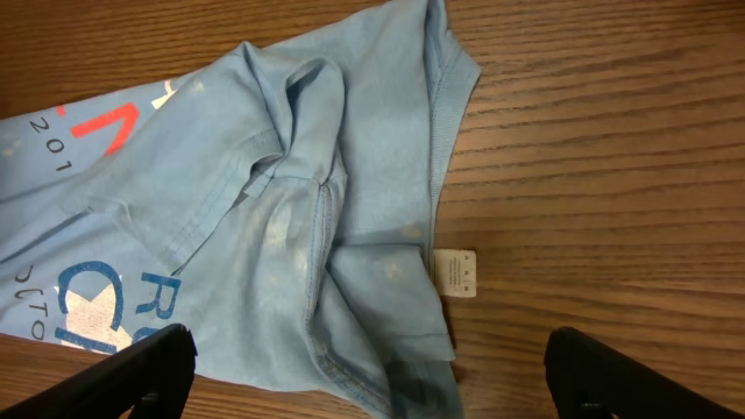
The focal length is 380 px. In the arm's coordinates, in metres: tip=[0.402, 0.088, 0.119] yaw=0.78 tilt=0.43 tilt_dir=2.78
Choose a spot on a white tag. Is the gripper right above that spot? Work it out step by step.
White tag: at (454, 261)
Going straight down, the gripper lands at: (411, 260)
Gap right in the image ≈ 0.024 m
Gap up in the image ≈ 0.000 m
Image right, in the arm's axes = (cos(yaw), sin(yaw)) = (cos(0.78), sin(0.78)) = (0.711, 0.703)
Image up, in the arm's axes = (-sin(yaw), cos(yaw)) = (-0.703, 0.711)
Move = gap right · image right + gap up · image up = 0.024 · (0.711, 0.703) + 0.000 · (-0.703, 0.711) = (0.017, 0.017) m
Goal = tip + move = (0.402, 0.088) + (0.017, 0.017) = (0.419, 0.105) m
Distance to move = √(0.017² + 0.017²) = 0.024 m
Lined up (within 0.02 m)? 0.024 ≥ 0.02, so no
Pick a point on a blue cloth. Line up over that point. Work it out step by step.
Blue cloth: at (221, 191)
Going straight down, the gripper lands at: (411, 260)
Gap right in the image ≈ -0.124 m
Gap up in the image ≈ 0.040 m
Image right, in the arm's axes = (cos(yaw), sin(yaw)) = (cos(0.78), sin(0.78)) = (0.711, 0.703)
Image up, in the arm's axes = (-sin(yaw), cos(yaw)) = (-0.703, 0.711)
Move = gap right · image right + gap up · image up = -0.124 · (0.711, 0.703) + 0.040 · (-0.703, 0.711) = (-0.116, -0.059) m
Goal = tip + move = (0.402, 0.088) + (-0.116, -0.059) = (0.286, 0.029) m
Distance to move = √((-0.116)² + (-0.059)²) = 0.130 m
Lined up before moving (within 0.02 m)? 0.130 ≥ 0.02, so no
